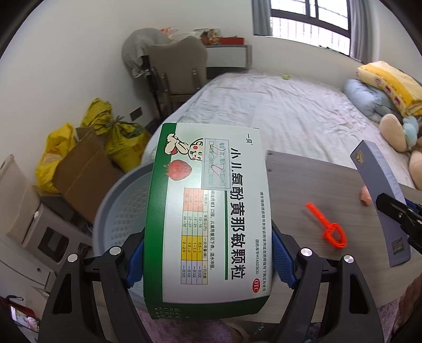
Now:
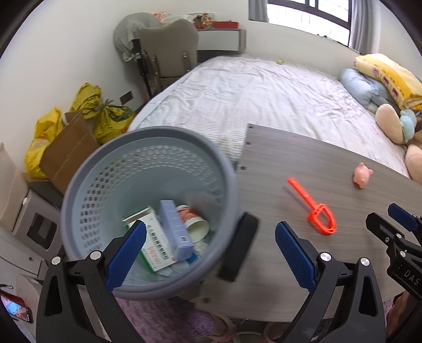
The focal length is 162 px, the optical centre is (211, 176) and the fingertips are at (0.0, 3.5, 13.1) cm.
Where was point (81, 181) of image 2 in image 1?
[111, 205]
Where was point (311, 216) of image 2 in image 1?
[326, 233]
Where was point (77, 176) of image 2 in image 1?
[107, 201]
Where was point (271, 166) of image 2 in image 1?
[290, 191]
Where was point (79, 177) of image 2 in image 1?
[108, 202]
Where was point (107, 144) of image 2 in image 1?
[134, 171]
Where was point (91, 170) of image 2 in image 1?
[120, 195]
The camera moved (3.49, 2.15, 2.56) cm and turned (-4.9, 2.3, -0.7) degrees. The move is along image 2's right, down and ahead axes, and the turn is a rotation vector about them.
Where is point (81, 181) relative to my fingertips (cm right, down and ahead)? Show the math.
Same point in image 1: (111, 205)
Lens distortion: too large to triangulate
Depth by eye ≈ 20.8 cm
Right of the camera ≈ -21.8 cm
Down from the camera ≈ 0.8 cm
Offset = (right, down, depth) − fingertips = (-21.8, 0.8, 20.8) − (0.0, 3.5, 13.1) = (-21.8, -2.7, 7.7) cm
Between the fingers? no
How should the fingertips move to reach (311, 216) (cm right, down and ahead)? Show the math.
Same point in image 1: (326, 233)
Lens distortion: too large to triangulate
Depth by eye ≈ 17.2 cm
Right of the camera ≈ 12.7 cm
Down from the camera ≈ 5.0 cm
Offset = (right, down, depth) − fingertips = (12.7, 5.0, 17.2) − (0.0, 3.5, 13.1) = (12.7, 1.5, 4.1) cm
Between the fingers? no
